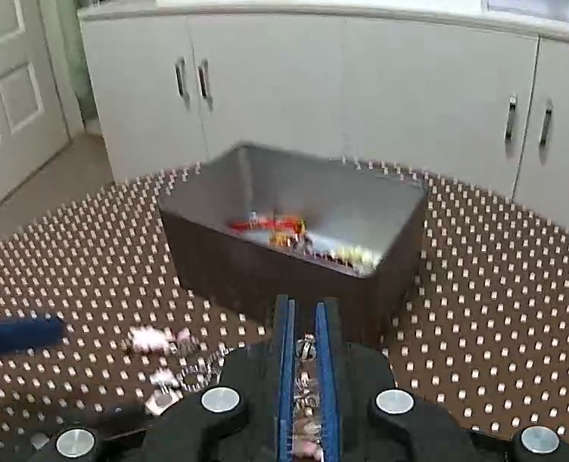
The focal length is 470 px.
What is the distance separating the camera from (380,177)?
284mm

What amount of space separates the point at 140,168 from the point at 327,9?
0.739 m

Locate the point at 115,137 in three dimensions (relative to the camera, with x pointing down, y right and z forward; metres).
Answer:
(-0.264, -0.493, 1.288)

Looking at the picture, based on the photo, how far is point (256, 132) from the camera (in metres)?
1.059

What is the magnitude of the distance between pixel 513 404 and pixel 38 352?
281mm

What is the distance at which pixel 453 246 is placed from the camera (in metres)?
0.322

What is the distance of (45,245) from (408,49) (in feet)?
2.305

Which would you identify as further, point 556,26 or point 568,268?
point 556,26

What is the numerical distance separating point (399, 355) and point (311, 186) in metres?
0.129

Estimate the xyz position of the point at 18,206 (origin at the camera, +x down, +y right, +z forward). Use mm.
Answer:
(-83, -1113, 1743)

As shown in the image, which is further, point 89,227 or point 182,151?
point 182,151

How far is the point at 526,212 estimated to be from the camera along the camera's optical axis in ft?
1.135

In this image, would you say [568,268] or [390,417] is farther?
[568,268]

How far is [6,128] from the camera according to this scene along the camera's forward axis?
175.5 centimetres

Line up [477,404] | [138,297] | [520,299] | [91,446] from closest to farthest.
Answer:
[91,446] < [477,404] < [520,299] < [138,297]

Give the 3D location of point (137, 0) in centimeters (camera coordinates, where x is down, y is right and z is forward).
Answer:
(-62.7, -41.3, 114.0)

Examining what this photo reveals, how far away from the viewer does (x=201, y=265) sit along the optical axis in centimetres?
28.1

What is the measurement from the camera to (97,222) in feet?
1.243

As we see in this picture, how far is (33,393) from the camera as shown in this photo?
24.0cm

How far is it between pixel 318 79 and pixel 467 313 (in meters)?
0.733

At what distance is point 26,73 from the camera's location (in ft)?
5.964

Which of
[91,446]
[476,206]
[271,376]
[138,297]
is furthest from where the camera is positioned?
[476,206]

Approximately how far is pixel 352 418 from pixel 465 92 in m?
0.837
